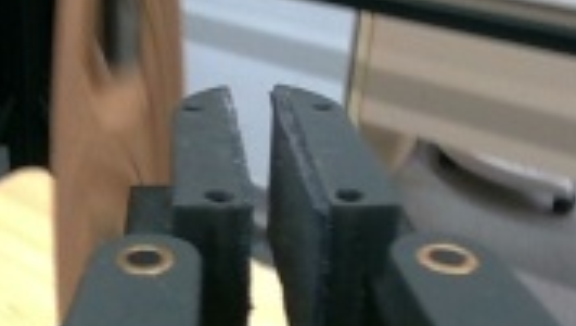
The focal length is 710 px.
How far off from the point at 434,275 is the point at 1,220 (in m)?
0.706

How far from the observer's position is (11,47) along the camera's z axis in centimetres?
159.0

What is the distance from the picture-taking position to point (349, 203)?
0.079 metres

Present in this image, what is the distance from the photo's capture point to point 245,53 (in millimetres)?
1704

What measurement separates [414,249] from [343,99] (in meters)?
1.563

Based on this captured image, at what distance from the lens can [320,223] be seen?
0.080 m

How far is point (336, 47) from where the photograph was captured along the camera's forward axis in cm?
158.6

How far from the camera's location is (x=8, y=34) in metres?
1.579

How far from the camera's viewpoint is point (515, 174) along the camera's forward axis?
2001 millimetres

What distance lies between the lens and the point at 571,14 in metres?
1.331

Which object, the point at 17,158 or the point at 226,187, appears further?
the point at 17,158

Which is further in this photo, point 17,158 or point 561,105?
point 17,158

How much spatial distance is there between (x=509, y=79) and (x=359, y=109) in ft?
1.099

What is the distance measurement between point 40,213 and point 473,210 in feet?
4.804

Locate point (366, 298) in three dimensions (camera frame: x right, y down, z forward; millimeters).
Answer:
(8, 15, 82)

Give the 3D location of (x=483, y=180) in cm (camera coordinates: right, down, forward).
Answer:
(54.6, 4.5, 212.8)
